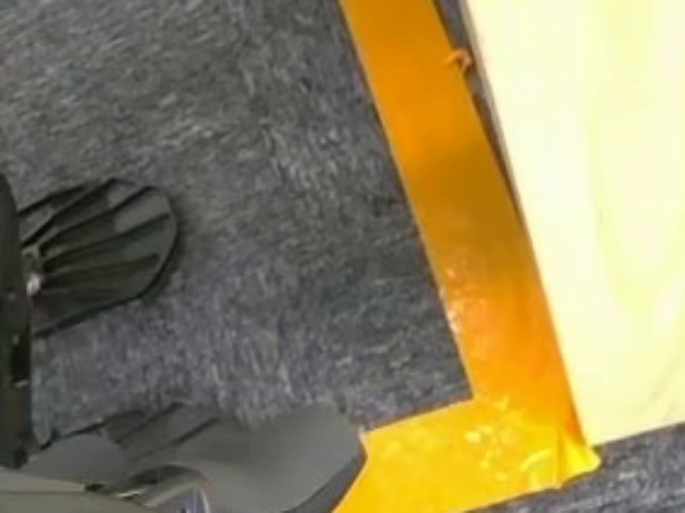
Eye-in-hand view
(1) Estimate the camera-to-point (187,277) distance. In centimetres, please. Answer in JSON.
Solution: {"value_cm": 76.2}
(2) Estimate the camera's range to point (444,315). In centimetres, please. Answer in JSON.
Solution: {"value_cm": 71.1}
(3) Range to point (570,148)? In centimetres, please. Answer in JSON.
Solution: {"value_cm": 29.0}
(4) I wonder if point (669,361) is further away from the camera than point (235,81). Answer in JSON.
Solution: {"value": false}
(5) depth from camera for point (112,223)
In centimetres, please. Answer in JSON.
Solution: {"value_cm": 76.7}
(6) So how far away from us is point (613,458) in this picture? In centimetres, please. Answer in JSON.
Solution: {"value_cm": 66.4}
